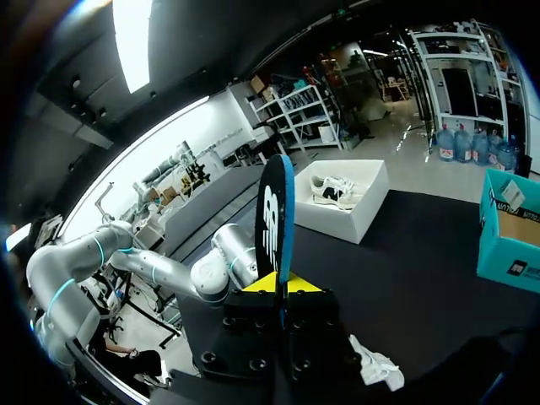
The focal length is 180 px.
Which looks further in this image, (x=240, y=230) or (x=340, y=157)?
(x=340, y=157)

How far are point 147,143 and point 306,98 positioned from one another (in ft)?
12.637

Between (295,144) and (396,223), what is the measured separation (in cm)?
424.0

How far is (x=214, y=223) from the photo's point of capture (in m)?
1.206

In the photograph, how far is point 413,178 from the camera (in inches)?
67.44

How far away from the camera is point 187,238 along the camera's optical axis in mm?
1231

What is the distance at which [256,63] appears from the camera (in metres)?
3.475

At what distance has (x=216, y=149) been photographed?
383.9 centimetres

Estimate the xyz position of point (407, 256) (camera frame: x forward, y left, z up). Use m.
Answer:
(0.396, -0.354, -0.139)

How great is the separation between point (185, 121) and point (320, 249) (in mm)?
4639

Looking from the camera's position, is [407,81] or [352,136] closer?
[352,136]

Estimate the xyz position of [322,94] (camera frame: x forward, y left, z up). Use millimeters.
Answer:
(2795, -757, 2146)

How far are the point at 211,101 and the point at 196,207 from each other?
367.2 cm

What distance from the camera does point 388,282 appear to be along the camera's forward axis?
1.235 ft

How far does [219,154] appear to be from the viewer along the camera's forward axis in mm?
3937

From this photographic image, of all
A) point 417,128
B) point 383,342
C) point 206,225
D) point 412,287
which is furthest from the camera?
point 417,128

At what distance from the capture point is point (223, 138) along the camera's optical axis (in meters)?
3.647

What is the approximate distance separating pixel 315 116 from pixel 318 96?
88.1cm

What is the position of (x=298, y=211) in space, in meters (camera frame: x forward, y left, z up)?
(0.666, -0.059, -0.014)

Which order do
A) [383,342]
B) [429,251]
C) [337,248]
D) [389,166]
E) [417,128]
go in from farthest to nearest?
[417,128], [389,166], [337,248], [429,251], [383,342]

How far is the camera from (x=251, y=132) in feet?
11.496

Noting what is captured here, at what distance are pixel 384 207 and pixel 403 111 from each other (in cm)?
520.6

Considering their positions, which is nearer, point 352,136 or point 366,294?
point 366,294
